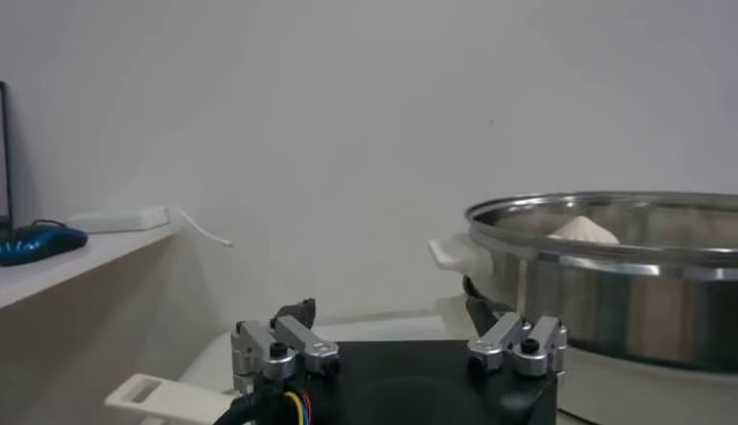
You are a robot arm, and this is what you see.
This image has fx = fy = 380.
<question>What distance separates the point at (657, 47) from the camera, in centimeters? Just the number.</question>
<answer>59.9</answer>
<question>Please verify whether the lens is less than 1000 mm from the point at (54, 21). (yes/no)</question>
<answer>yes</answer>
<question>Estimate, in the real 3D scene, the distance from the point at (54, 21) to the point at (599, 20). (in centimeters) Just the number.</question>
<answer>85.7</answer>
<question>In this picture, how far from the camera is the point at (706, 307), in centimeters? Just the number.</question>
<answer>21.3</answer>
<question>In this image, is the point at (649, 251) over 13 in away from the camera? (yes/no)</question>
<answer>no</answer>
